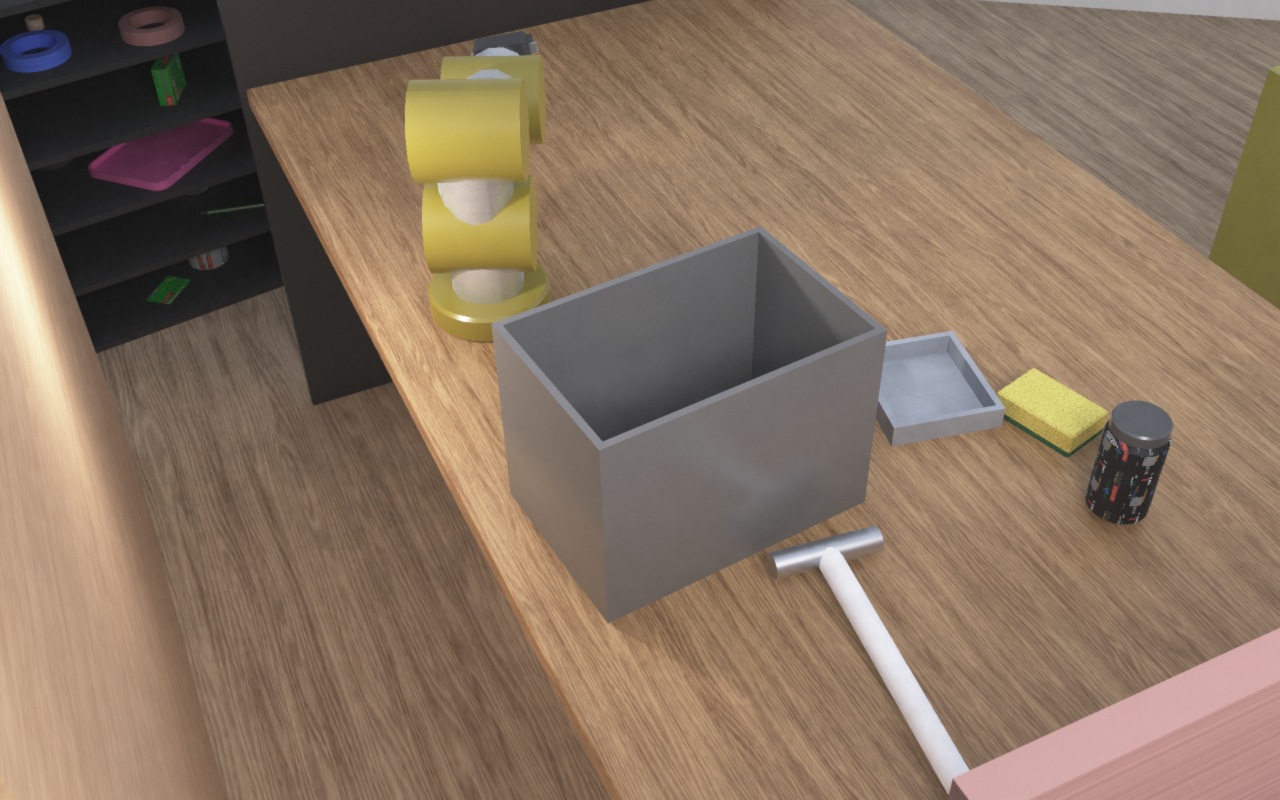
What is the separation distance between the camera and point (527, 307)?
1.55 metres

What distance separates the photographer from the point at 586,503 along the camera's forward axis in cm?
116.5

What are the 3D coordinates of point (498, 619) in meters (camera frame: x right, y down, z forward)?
(-0.219, 0.340, 2.059)

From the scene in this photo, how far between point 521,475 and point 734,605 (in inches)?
9.61

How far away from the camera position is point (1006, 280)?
1.63 m

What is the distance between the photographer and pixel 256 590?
6.927 ft

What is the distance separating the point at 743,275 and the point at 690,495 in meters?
0.27

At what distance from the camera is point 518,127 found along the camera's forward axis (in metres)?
1.38

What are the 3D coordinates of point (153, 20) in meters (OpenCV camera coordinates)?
(-0.876, -0.683, 2.396)

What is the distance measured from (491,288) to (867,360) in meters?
0.51

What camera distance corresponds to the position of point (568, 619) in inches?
48.75

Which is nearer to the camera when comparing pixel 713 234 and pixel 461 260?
pixel 461 260

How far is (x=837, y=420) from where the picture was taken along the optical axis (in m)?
1.24

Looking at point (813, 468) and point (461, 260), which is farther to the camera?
point (461, 260)

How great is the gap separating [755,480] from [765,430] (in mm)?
59

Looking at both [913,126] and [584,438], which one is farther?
[913,126]

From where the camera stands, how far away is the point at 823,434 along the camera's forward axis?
4.078 ft
